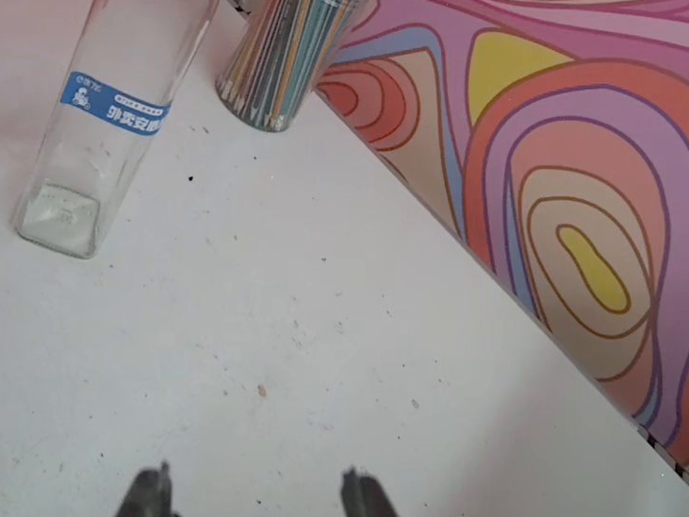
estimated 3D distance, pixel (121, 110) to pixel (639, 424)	61.4 cm.
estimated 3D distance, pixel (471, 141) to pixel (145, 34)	48.1 cm.
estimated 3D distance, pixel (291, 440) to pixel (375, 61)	46.2 cm.
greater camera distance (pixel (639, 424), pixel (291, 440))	Pixel (639, 424).
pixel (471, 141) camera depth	70.4 cm.
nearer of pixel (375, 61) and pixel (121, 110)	Pixel (121, 110).
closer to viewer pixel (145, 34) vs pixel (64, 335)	Pixel (145, 34).
